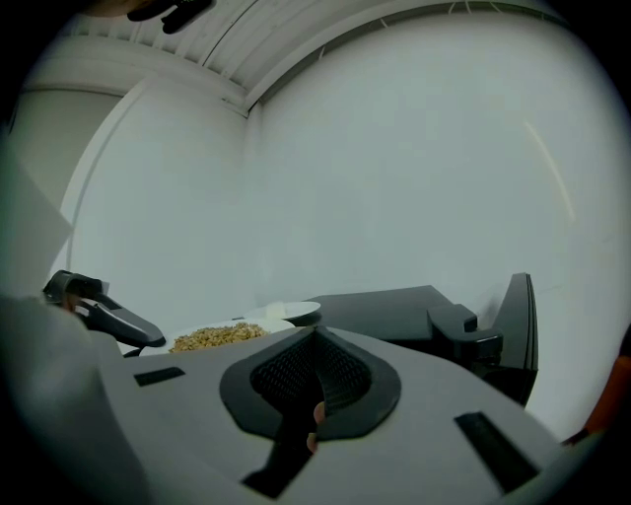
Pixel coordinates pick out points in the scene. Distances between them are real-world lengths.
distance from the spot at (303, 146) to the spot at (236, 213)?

Best guess: 56.2 cm.

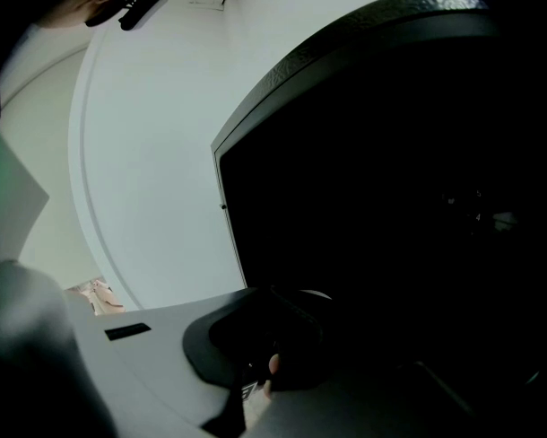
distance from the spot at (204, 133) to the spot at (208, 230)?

Best guess: 52.3 cm.

